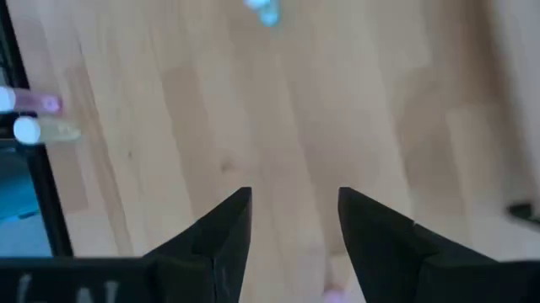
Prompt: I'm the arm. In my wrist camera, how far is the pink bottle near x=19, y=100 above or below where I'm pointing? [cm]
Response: 0.2 up

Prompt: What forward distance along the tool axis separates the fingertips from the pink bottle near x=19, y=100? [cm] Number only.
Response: 20.3

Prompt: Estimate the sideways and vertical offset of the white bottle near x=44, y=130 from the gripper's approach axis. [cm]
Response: 25.9 left, 2.8 down

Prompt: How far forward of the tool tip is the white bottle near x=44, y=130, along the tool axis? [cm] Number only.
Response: 19.0

